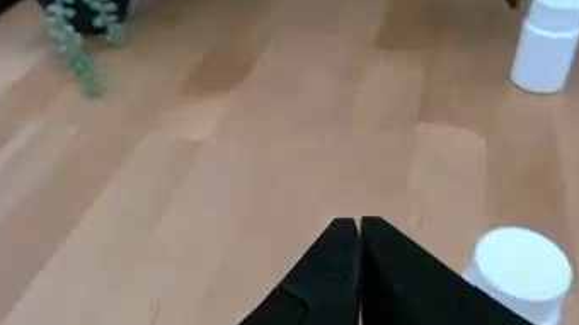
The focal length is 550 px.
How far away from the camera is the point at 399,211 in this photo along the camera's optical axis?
1.089ft

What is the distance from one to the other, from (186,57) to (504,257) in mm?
341

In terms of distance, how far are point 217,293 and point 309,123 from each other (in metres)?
0.157

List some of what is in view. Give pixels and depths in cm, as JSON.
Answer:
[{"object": "bottle", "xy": [521, 273], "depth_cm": 21.2}]

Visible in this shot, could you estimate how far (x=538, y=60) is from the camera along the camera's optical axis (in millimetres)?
407

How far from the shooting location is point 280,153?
375 millimetres

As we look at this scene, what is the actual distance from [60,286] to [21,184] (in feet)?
0.319

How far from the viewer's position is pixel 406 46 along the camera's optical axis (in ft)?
1.585

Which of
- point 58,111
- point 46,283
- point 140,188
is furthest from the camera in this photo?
point 58,111

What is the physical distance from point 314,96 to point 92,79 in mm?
179

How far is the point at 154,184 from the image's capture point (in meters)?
0.356

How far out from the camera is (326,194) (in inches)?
13.58

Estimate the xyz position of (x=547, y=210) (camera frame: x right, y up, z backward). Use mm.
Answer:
(154, -28, -330)

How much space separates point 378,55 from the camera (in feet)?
1.554

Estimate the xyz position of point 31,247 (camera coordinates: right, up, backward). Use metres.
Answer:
(-0.149, -0.049, -0.318)

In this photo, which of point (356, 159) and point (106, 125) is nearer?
point (356, 159)

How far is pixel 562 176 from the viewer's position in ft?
1.155

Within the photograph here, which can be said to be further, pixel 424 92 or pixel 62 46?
pixel 62 46
